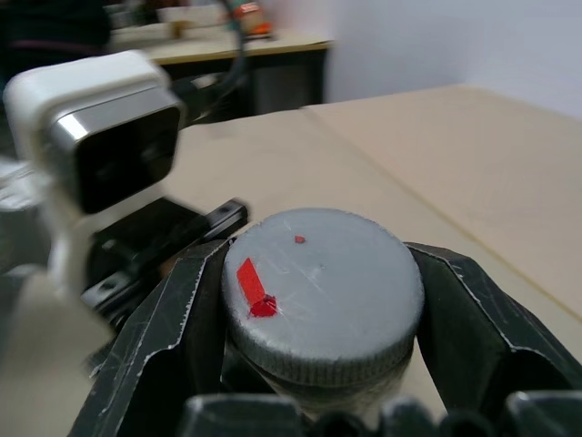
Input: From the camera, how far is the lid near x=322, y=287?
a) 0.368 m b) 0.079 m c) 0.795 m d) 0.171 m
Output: b
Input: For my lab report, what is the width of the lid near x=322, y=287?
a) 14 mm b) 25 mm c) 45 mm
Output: c
